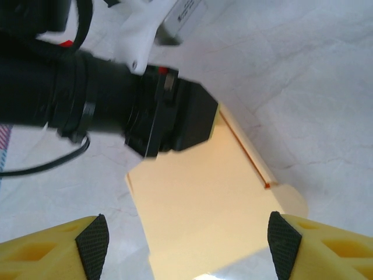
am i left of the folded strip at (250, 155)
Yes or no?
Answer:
yes
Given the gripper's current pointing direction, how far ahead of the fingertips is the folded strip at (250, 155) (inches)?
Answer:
5 inches
